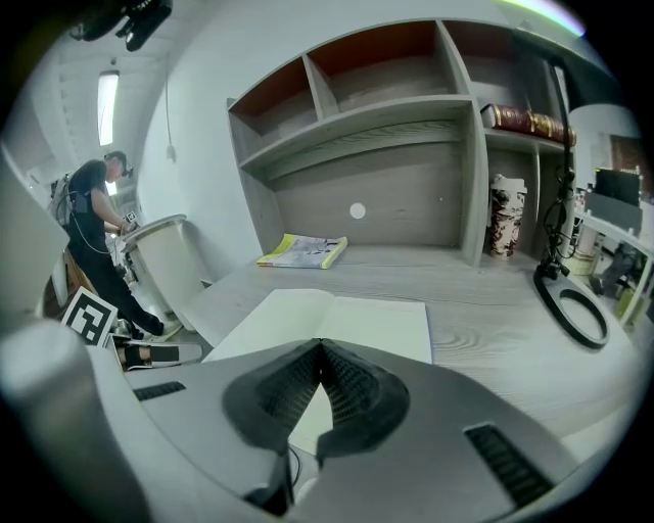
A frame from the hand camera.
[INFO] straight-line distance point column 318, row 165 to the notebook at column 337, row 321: 449 millimeters
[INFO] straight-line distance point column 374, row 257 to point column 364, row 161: 270 millimeters
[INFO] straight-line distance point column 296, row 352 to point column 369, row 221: 443 millimeters
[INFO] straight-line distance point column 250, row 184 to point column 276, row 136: 193 millimeters
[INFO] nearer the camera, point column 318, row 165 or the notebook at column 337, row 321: the notebook at column 337, row 321
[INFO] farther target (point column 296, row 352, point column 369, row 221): point column 369, row 221
